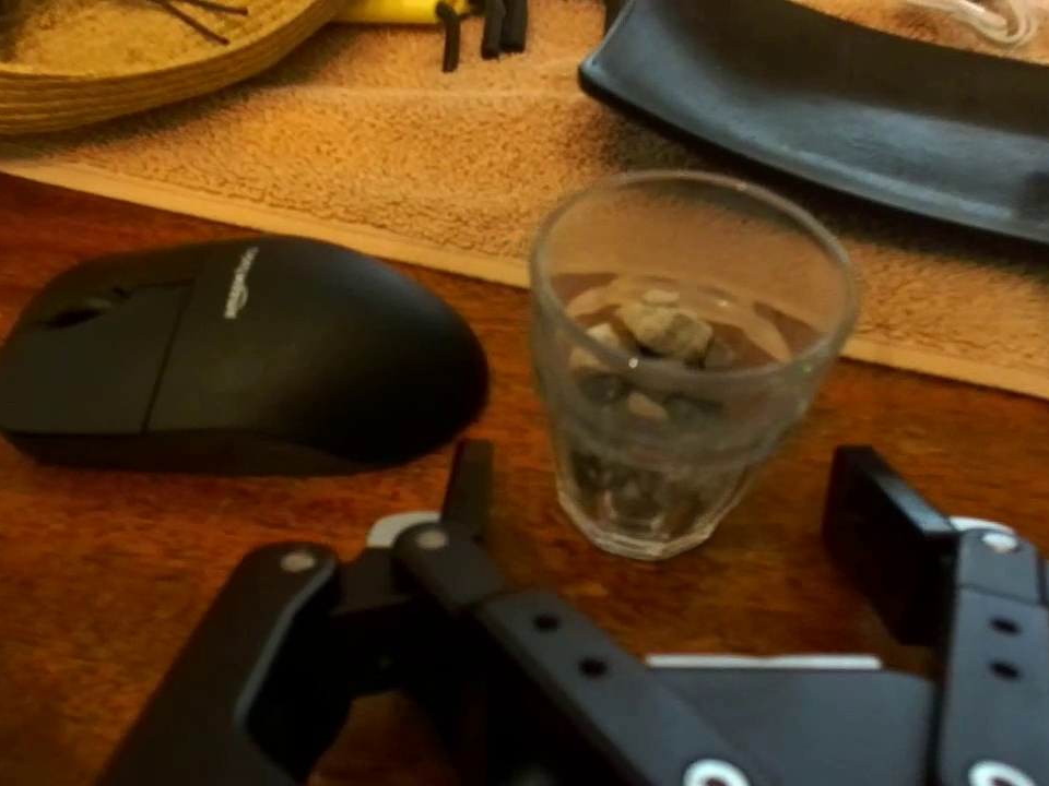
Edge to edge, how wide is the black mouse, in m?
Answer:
Width-wise, the black mouse comes in at 0.051 m.
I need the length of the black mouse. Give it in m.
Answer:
The object referred to as the black mouse is roughly 0.105 m long.
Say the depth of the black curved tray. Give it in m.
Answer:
The z-distance from the camera to the black curved tray is 0.251 m.
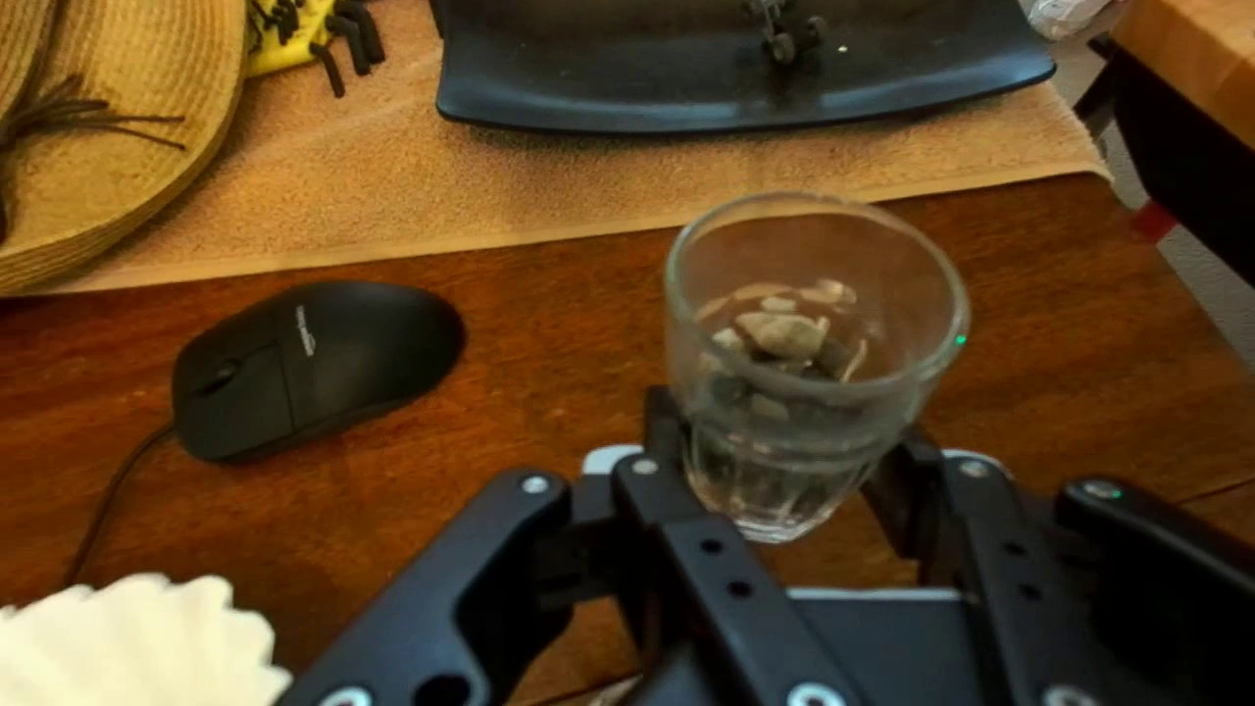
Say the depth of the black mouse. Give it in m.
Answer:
The z-distance from the camera to the black mouse is 0.256 m.
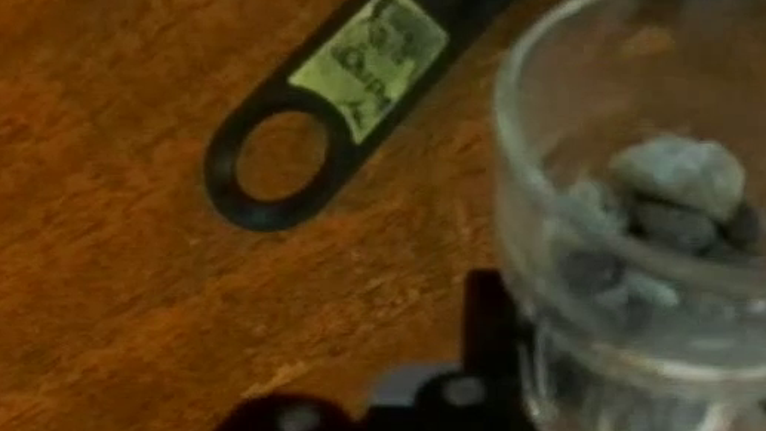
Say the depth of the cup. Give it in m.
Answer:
The z-distance from the camera to the cup is 0.149 m.
